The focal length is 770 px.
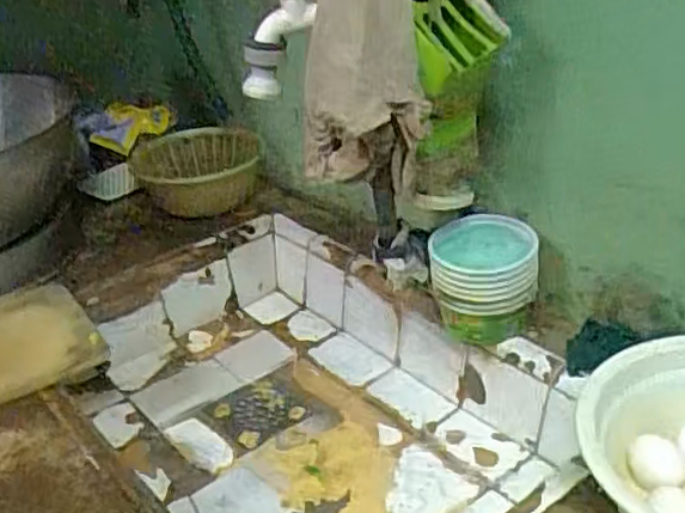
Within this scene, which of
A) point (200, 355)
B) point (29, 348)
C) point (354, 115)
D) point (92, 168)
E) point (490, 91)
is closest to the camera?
point (354, 115)

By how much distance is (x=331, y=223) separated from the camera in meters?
1.110

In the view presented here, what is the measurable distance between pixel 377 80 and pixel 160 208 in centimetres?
56.5

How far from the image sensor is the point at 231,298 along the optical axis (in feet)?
3.615

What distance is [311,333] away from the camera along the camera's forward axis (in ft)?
3.487

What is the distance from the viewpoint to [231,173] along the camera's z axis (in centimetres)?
109.6

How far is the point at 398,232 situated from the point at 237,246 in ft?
1.090

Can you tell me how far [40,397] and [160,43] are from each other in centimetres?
55.6

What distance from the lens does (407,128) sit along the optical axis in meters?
0.701

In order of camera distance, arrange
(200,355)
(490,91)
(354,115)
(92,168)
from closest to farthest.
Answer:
(354,115), (490,91), (200,355), (92,168)

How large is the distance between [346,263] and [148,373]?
30.1 centimetres

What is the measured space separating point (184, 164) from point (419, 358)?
52.3 centimetres

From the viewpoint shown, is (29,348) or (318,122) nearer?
(318,122)

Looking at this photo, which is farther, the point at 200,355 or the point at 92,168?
the point at 92,168

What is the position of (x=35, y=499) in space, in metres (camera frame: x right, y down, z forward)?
(-0.280, 0.221, 0.682)

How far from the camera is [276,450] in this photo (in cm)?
87.3

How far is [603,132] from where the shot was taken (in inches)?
32.41

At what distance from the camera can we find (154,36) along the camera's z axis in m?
1.112

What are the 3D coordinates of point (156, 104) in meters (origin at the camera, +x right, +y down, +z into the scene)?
(-0.289, -0.235, 1.195)

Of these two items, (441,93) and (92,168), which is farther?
(92,168)

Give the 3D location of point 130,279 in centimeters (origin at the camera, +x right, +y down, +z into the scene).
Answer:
(-28.4, 3.0, 102.2)

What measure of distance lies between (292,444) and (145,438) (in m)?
0.179

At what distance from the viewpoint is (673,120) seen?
0.790 metres
